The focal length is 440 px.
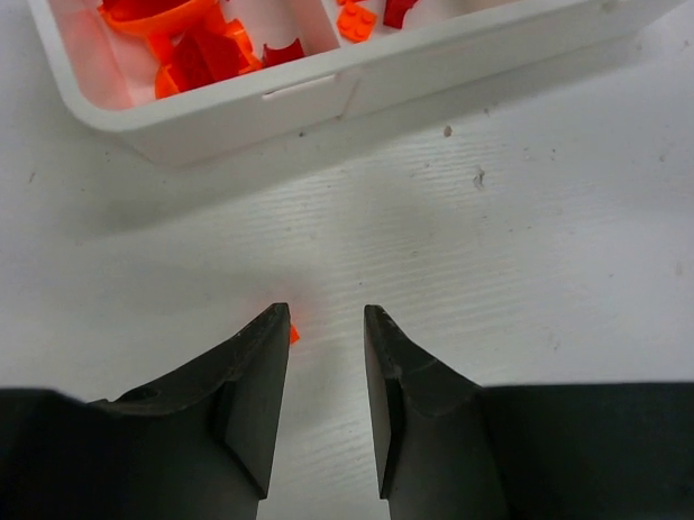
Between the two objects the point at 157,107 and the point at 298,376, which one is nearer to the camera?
the point at 157,107

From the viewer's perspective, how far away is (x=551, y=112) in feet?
0.740

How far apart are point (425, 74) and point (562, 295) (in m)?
0.124

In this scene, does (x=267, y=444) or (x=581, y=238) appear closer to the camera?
(x=267, y=444)

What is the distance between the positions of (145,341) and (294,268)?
66 millimetres

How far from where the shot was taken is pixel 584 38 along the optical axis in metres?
0.215

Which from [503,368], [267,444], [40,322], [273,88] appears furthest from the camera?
[503,368]

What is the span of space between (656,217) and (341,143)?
172 millimetres

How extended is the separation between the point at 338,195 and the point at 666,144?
186 millimetres

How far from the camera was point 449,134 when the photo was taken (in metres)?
0.212

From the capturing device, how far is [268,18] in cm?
19.8

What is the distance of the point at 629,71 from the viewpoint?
23.9 centimetres

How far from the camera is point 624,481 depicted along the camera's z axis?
0.097 ft

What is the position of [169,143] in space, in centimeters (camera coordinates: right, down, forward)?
(-6.2, -4.1, 15.4)

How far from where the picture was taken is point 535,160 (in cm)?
22.0

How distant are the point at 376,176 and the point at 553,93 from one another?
0.108m

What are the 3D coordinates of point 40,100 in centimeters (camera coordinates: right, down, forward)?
(-12.4, -6.5, 17.8)

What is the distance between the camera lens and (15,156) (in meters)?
0.174

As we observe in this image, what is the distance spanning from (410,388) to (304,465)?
12.3cm

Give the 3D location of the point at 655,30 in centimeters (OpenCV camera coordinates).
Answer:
(17.4, -12.9, 24.6)

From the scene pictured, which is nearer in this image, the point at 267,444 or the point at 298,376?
the point at 267,444

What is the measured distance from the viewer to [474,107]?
0.217 m

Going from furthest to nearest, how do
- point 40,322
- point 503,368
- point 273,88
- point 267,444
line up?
point 503,368 > point 40,322 > point 273,88 > point 267,444
